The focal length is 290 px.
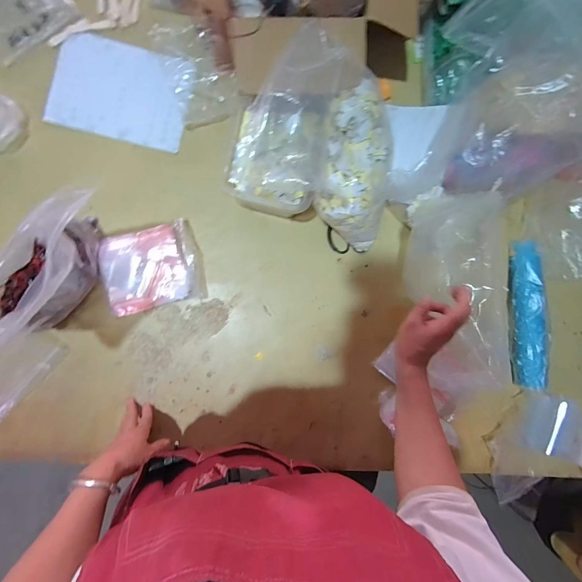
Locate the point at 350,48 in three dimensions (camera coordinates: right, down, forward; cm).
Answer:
(9.5, -38.9, 47.0)

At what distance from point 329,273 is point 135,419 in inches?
19.44

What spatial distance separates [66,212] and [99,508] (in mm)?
390

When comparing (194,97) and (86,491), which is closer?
(86,491)

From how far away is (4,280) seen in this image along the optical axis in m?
0.326

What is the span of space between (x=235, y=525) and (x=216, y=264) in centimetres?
48.3

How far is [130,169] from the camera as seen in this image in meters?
0.633

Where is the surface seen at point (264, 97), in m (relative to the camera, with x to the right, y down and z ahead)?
(-0.041, -0.305, 0.461)

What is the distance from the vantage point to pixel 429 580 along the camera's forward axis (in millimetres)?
212

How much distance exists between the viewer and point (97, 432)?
592 mm

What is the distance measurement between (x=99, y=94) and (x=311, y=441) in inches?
34.06

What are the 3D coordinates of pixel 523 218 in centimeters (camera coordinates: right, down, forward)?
(54.7, -17.0, 68.9)

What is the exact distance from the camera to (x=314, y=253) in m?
0.655

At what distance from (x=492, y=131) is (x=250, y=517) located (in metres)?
0.717

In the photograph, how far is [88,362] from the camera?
1.973 ft

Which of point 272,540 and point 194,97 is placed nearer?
point 272,540

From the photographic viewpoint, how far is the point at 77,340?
60.1cm

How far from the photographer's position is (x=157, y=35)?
60.1 cm

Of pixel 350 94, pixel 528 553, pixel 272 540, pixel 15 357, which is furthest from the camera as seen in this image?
pixel 528 553

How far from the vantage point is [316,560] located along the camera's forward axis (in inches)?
8.37

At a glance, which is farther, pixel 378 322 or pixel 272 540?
pixel 378 322

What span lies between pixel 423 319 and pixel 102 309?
61.7 centimetres

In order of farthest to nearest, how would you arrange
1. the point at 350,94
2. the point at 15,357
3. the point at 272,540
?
1. the point at 15,357
2. the point at 350,94
3. the point at 272,540
